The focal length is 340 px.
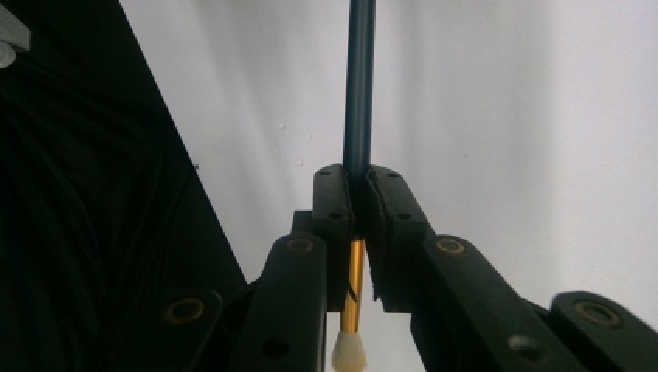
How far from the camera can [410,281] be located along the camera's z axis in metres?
0.081

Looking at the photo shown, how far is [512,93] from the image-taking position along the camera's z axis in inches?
6.86

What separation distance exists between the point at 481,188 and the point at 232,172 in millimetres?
143

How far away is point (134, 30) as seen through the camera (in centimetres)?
16.8

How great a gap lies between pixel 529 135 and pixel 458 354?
16.2 centimetres

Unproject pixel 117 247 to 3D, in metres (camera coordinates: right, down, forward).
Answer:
(-0.183, 0.052, 0.290)

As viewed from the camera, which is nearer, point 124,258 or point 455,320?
point 455,320

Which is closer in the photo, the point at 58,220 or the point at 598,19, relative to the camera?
the point at 598,19

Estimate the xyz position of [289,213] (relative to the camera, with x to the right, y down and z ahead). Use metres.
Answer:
(-0.023, 0.015, 0.201)

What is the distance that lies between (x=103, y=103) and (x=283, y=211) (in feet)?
0.613

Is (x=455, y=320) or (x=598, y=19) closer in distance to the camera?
(x=455, y=320)

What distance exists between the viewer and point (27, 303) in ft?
0.921

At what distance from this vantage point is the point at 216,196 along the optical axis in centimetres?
19.8

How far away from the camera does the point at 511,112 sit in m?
0.178

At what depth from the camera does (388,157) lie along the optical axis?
187mm

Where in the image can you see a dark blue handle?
(359, 86)

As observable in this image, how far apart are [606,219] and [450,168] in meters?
0.101

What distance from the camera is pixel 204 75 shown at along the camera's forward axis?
17.4 centimetres
